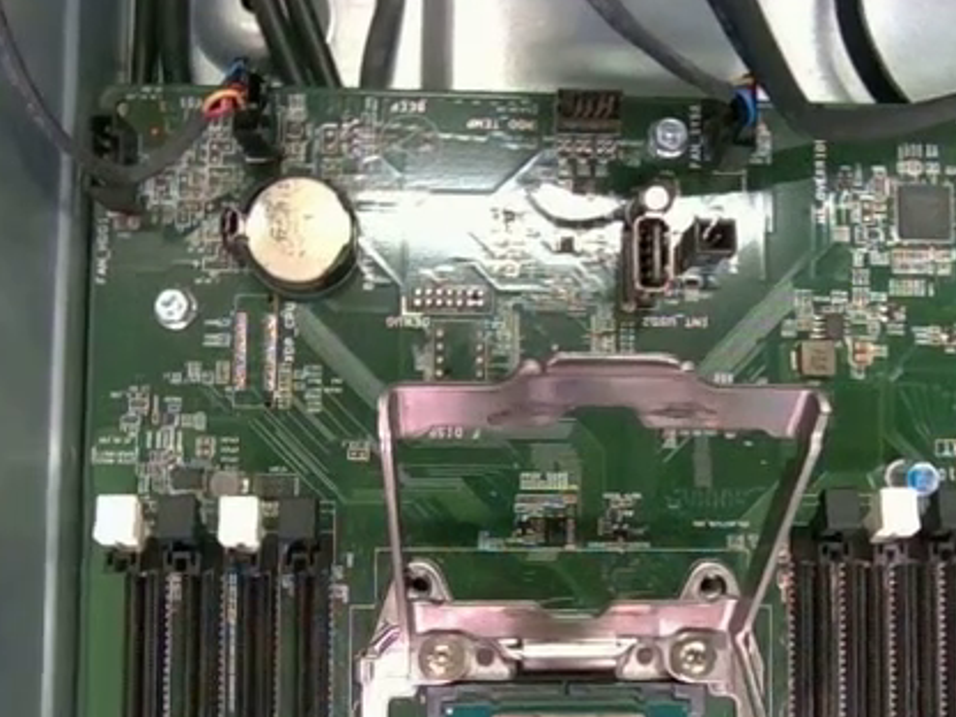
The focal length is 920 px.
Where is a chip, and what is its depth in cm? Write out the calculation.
Location: (922, 205)
Opposite edges: (926, 184), (926, 242)
Size in the image = 242 - 184 = 58 px
Actual size: about 1.2 cm
Depth = focal length * actual size / size in the image = 920 * 1.2 / 58 = 19.0 cm
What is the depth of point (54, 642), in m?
0.162
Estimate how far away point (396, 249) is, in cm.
17.6
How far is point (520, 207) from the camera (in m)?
0.177
